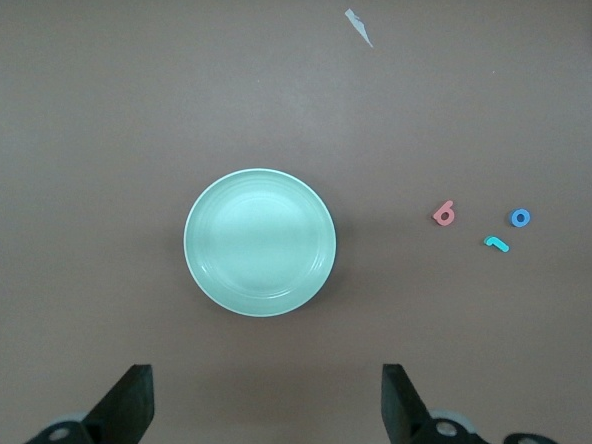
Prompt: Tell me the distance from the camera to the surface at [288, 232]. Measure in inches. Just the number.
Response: 20.7

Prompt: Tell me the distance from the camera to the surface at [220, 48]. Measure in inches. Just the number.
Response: 19.3

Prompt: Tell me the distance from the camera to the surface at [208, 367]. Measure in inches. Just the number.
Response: 22.0

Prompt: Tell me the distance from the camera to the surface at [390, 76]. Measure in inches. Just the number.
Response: 19.6

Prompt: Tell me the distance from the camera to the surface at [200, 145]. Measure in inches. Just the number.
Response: 20.1

